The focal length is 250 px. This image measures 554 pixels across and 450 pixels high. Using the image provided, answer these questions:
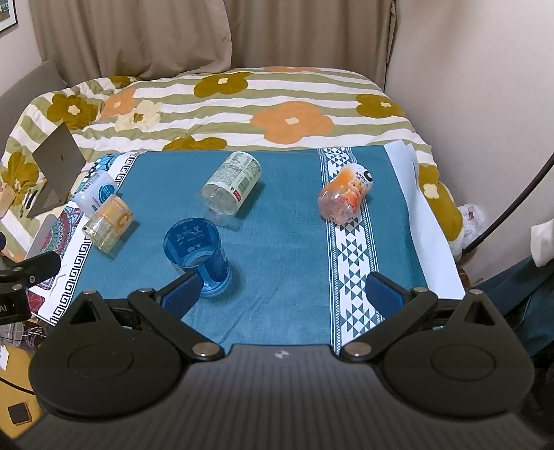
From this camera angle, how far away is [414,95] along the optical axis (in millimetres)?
1028

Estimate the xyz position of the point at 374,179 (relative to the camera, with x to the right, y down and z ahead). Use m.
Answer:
(0.170, -0.060, 0.444)

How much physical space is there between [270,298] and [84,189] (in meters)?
0.365

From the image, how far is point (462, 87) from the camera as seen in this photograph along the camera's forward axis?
0.680 m

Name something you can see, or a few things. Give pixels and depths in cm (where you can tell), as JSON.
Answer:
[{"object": "yellow-labelled jar", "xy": [109, 222], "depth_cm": 32.7}, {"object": "white bottle", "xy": [97, 192], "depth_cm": 37.0}, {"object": "clear bottle", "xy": [232, 185]}, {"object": "orange bottle", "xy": [346, 197], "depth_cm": 34.4}, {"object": "upright blue cup", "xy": [197, 253]}, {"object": "teal tablecloth", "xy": [284, 249], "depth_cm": 35.8}]

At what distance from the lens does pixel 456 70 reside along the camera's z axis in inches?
27.08

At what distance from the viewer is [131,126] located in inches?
36.76

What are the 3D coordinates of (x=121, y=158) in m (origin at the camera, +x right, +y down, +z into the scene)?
(-0.360, -0.122, 0.497)

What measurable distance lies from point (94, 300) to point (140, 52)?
173.1cm

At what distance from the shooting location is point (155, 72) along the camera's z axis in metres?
1.312

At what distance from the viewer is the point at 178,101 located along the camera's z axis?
1026 mm

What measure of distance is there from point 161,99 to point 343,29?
1.056 metres

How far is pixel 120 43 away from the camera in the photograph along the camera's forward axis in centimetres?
108.5

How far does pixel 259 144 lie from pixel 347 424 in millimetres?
824

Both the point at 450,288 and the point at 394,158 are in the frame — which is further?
the point at 394,158

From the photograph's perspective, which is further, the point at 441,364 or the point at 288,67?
the point at 288,67

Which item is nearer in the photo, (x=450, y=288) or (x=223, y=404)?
(x=223, y=404)

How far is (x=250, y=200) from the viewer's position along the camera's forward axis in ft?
1.362
